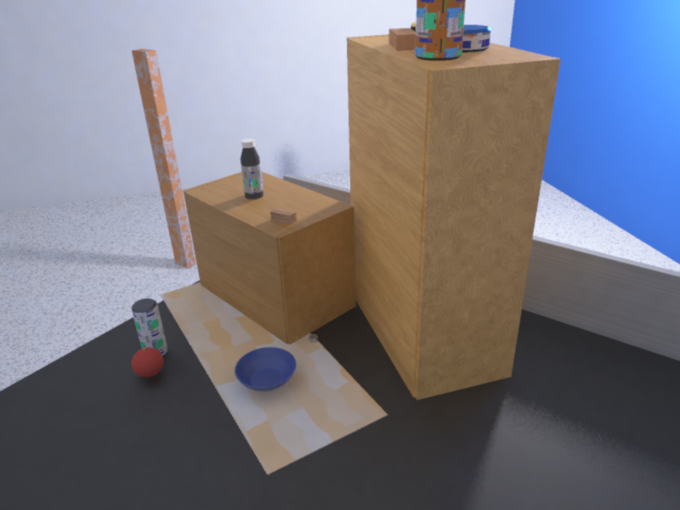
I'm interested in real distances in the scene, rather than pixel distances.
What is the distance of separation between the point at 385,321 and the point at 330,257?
0.194 metres

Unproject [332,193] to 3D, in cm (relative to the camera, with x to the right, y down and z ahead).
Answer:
(-2.1, -18.1, 159.1)

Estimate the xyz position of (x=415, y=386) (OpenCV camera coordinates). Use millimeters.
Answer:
(148, 259, 1067)

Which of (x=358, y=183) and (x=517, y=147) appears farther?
(x=358, y=183)

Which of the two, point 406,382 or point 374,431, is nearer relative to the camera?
point 374,431

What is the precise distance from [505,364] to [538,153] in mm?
444

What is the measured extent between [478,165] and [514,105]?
10.3 centimetres

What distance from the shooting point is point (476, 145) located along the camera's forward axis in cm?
84.7

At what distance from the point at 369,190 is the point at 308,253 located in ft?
0.628

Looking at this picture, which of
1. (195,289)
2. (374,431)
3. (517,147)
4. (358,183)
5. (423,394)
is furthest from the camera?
(195,289)

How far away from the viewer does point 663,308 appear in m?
1.147

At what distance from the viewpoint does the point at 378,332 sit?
48.91 inches

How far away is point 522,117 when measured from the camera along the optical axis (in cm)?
84.8

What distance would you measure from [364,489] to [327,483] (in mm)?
62

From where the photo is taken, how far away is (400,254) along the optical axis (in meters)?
1.014

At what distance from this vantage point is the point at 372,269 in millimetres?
1205

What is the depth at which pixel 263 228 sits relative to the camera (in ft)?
3.771

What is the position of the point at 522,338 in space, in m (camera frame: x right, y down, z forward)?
(0.415, 0.191, 1.233)

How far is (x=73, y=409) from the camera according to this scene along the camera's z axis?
108.3cm

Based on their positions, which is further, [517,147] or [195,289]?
[195,289]

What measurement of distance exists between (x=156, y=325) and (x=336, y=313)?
41.4cm

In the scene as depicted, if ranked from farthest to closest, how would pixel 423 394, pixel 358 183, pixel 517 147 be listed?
pixel 358 183
pixel 423 394
pixel 517 147

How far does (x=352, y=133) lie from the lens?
3.877 feet
